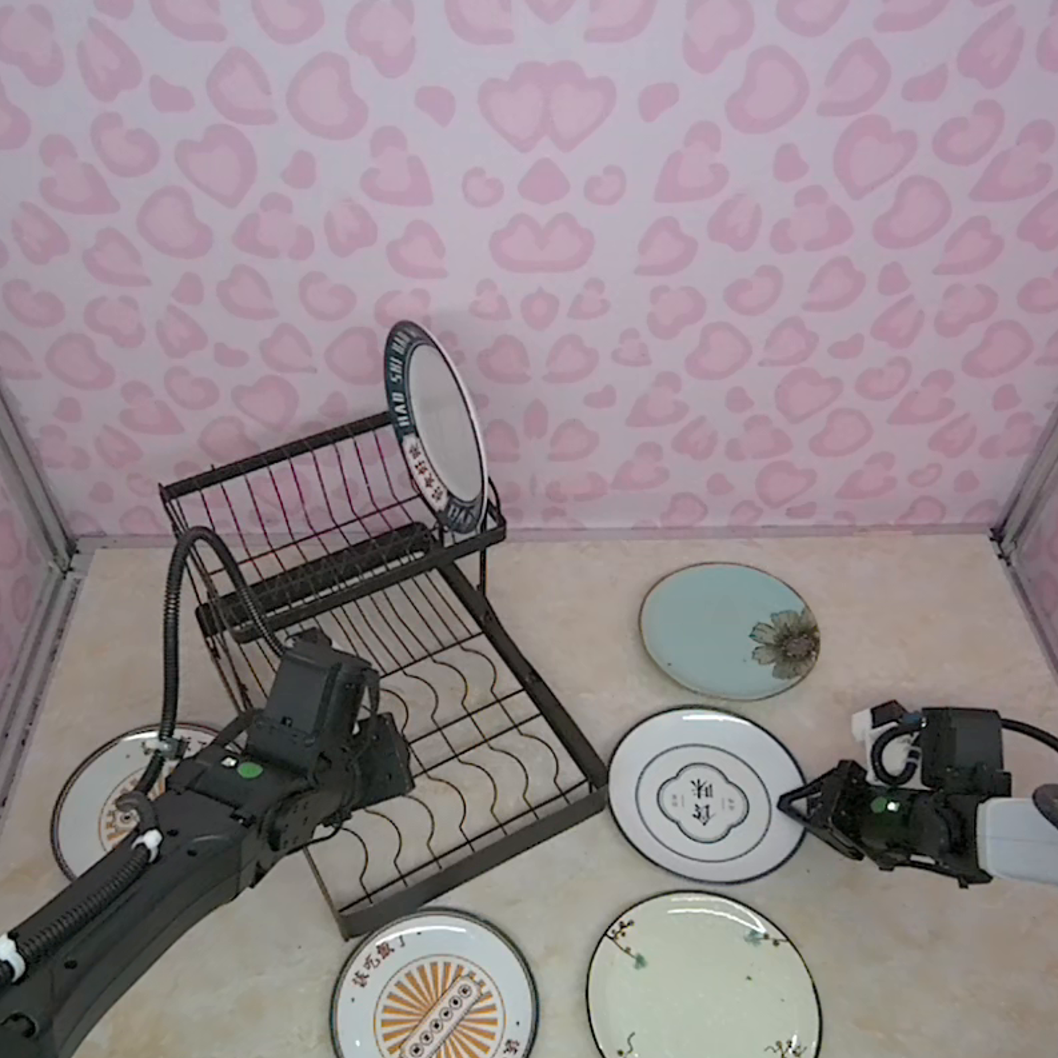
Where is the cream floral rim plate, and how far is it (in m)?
(703, 1009), 0.862 m
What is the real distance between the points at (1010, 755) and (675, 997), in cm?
34.1
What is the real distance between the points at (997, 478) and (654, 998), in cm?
76.5
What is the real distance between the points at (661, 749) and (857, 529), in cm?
44.1
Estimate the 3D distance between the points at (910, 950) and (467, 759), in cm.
44.3
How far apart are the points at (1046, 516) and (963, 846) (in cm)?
64.2
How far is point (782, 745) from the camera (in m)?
1.015
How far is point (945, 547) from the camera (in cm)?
122.6
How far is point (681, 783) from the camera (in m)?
1.005
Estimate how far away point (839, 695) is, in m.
1.080
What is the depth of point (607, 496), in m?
1.226
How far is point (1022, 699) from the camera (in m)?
1.071
